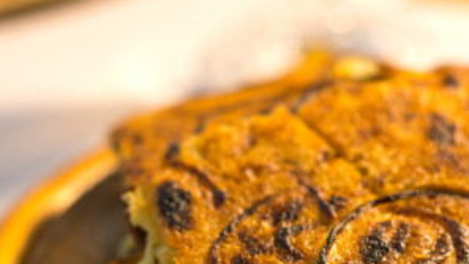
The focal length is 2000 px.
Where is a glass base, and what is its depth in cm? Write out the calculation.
Position in the image: (300, 37)
Endpoints: (202, 56), (427, 33)
Size in the image = √((427 − 202)² + (56 − 33)²) = 226 px
True size ≈ 6.7 cm
Depth = focal length × true size / size in the image = 2000 × 6.7 / 226 = 59.3 cm
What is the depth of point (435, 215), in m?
0.428
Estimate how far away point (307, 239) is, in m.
0.426
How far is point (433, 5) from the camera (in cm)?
61.5
